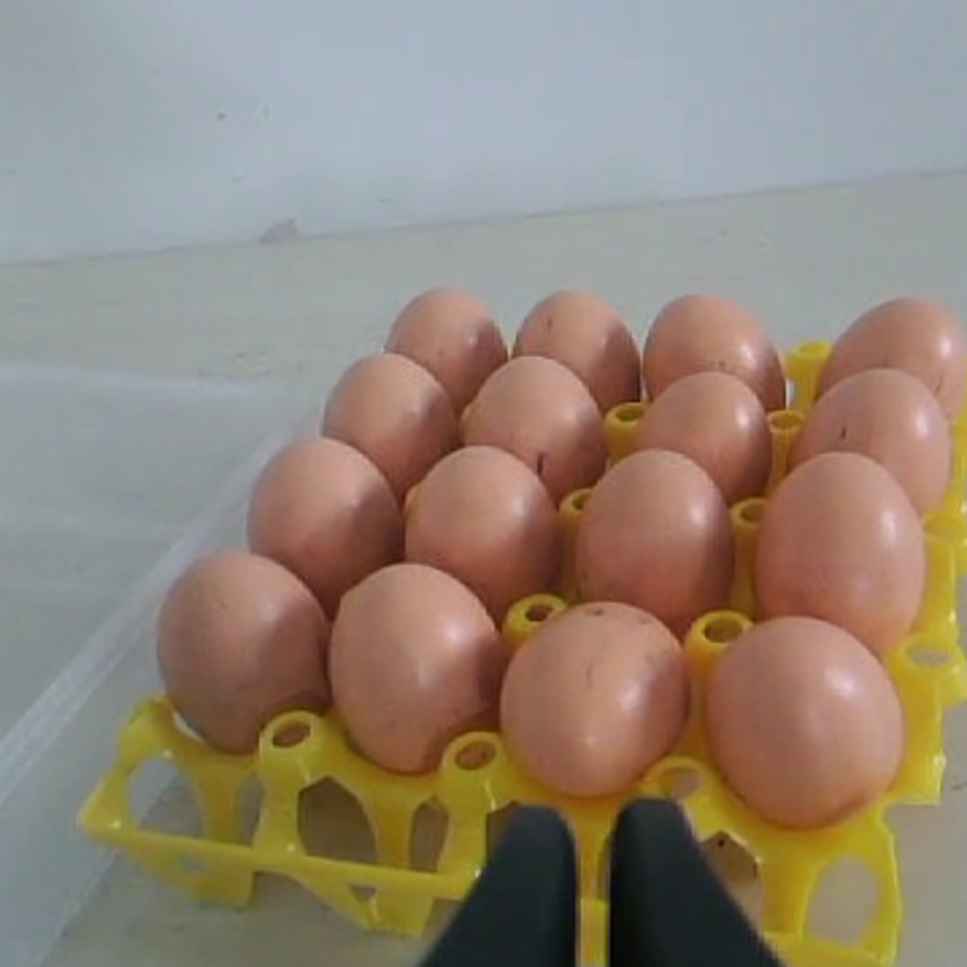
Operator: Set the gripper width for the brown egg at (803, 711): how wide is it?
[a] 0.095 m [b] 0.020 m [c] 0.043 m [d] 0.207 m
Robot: c
